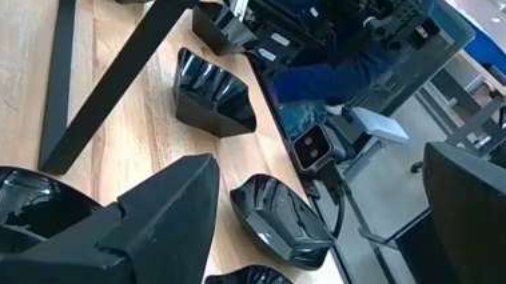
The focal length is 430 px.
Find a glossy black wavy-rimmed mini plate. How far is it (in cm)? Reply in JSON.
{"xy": [287, 230], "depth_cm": 35.2}
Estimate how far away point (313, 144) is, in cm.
48.4
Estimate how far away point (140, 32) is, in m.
0.220
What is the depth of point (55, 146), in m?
0.259
